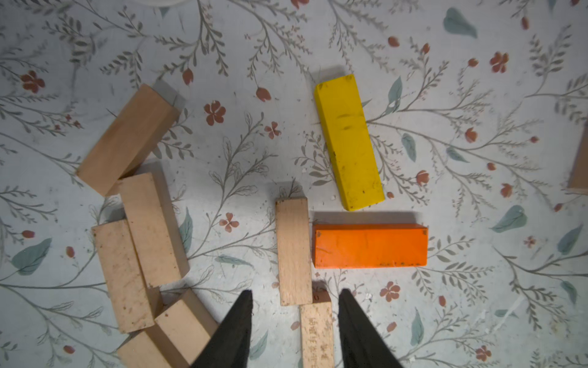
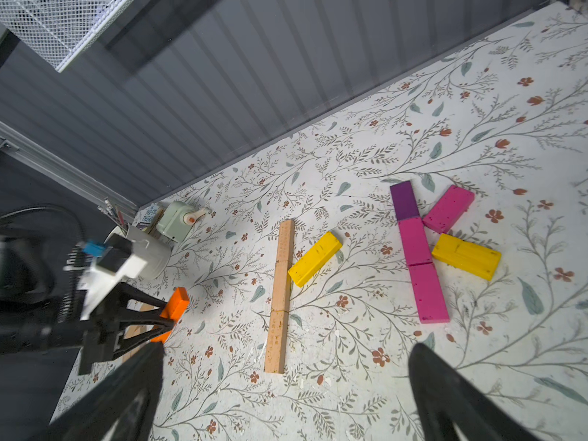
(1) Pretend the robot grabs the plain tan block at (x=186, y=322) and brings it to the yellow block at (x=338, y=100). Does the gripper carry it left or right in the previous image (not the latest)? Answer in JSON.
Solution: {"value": "right"}
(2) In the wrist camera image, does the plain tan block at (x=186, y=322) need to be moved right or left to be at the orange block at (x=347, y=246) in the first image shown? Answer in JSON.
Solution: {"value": "right"}
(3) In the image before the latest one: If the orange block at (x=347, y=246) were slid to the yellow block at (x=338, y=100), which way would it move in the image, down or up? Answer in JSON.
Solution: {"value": "up"}
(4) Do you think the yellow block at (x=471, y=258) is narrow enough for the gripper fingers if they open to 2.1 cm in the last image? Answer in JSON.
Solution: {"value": false}
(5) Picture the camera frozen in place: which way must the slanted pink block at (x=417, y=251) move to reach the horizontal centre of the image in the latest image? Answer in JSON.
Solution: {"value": "left"}
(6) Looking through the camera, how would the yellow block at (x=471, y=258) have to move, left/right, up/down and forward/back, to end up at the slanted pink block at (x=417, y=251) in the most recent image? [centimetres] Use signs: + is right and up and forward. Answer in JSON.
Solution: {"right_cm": -4.3, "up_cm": 0.2, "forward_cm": 3.3}
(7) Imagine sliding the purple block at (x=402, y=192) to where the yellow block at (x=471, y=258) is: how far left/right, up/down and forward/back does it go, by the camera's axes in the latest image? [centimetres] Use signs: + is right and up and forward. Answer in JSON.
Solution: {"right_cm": 3.8, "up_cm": -7.7, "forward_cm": -8.5}
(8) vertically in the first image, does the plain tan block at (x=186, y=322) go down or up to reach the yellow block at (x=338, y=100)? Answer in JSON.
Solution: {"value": "up"}
